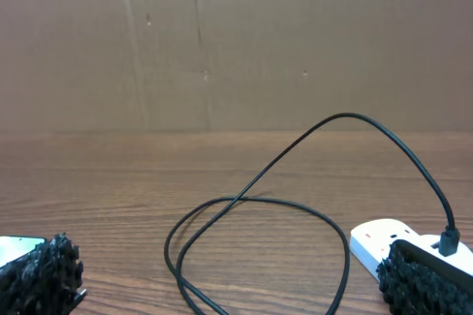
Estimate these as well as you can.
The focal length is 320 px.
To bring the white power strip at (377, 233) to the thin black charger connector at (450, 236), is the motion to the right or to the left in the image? Right.
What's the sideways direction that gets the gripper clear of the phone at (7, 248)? Right.
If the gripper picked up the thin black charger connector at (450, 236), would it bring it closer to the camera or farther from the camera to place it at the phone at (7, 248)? Farther.
